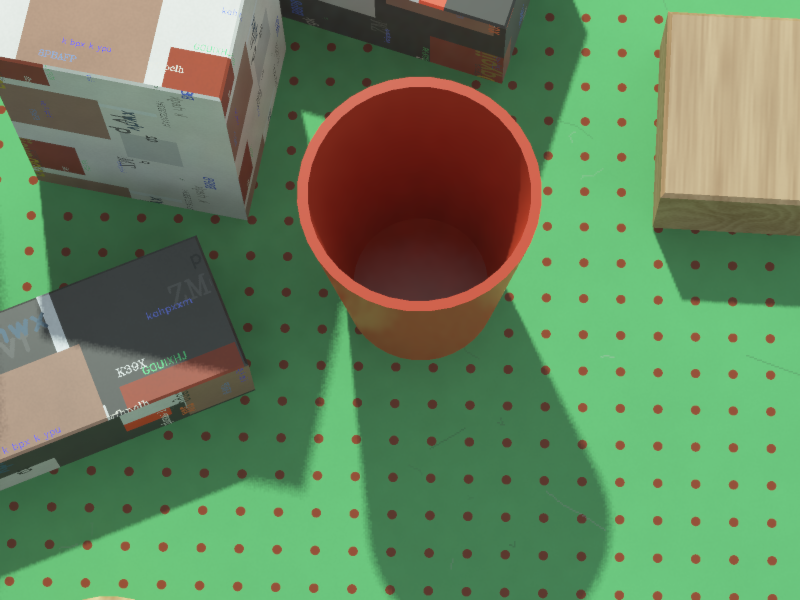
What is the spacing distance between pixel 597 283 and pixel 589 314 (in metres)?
0.011

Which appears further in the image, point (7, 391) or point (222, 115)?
point (7, 391)

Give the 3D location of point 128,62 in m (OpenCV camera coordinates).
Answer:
(-0.076, -0.067, 0.801)

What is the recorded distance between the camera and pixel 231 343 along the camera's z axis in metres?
0.867

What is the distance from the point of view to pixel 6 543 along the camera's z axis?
88.9cm

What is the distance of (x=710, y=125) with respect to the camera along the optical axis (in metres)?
0.883

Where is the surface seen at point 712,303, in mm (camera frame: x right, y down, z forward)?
(99, 1, 906)

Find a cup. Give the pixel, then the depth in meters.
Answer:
(419, 211), 0.904 meters

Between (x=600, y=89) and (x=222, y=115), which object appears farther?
(x=600, y=89)

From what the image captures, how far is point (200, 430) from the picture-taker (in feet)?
2.944

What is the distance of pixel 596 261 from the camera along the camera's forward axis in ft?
2.985

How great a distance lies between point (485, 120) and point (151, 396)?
0.443 feet

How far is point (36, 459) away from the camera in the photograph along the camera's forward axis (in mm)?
873

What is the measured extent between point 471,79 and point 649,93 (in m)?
0.058

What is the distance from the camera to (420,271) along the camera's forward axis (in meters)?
0.905

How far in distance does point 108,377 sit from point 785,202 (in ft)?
0.703

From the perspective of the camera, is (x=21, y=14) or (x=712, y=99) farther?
(x=712, y=99)

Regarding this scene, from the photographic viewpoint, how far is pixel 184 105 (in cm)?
80.9
